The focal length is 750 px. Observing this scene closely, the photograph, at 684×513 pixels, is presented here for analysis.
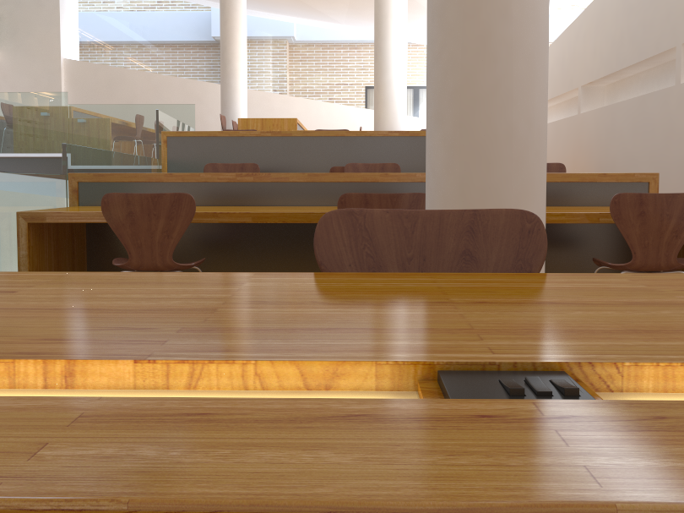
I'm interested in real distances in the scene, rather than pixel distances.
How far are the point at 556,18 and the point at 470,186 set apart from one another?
21.9 ft

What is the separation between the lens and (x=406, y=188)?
4038 mm

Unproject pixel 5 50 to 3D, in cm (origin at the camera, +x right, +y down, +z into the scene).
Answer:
(-617, -377, 1356)

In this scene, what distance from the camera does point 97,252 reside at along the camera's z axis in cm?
405

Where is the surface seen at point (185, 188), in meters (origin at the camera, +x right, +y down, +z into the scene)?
(-0.85, -0.37, 4.06)

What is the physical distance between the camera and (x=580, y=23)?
7094 millimetres

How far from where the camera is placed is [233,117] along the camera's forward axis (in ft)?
39.0

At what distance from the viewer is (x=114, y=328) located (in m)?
0.65

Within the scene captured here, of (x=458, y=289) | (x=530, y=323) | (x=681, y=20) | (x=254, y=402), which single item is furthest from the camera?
(x=681, y=20)

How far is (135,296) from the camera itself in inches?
32.9

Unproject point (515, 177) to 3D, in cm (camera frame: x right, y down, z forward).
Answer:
(58, -26, 250)

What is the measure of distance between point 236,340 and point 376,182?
3473 mm

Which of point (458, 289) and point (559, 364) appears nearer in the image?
point (559, 364)

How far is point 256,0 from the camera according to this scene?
41.6 feet

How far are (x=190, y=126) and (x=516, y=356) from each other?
9.18 metres

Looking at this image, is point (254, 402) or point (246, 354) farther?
point (246, 354)

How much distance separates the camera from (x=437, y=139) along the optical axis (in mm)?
2590

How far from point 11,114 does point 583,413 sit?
10104mm

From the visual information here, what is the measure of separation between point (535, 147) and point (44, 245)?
2.28 meters

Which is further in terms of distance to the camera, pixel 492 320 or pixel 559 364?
pixel 492 320

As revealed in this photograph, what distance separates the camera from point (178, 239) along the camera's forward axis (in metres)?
3.09

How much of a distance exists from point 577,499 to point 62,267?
3.71 meters

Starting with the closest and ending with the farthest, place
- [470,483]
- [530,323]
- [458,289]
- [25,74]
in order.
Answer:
[470,483]
[530,323]
[458,289]
[25,74]
